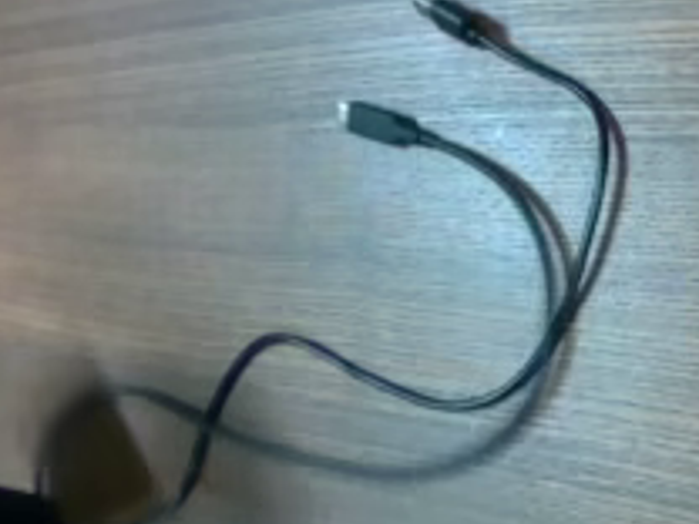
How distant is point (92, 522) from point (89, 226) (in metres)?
0.130

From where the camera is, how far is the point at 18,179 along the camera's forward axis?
22.00 inches

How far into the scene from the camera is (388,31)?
1.369 feet

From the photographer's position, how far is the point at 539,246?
0.367 meters

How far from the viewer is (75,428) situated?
0.521 meters

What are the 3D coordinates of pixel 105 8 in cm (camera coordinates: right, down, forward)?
(-10.2, -11.1, 52.5)

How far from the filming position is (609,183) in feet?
1.150

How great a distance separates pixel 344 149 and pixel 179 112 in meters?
0.093

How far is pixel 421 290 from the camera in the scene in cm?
39.9

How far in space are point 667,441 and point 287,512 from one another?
0.165 metres

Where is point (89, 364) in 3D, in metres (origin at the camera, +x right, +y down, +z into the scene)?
(-0.109, 0.046, 0.517)

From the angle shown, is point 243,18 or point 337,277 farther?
point 243,18

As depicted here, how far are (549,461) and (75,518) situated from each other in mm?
247

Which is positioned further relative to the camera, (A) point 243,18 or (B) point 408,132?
(A) point 243,18

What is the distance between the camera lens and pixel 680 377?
32.9 centimetres

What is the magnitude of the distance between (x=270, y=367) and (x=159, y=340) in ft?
0.211

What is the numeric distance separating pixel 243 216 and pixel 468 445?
0.140 m

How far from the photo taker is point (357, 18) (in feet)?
1.403

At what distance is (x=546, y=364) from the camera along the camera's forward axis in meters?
0.363

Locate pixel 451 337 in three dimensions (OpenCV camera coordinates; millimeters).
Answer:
(37, 27, 389)
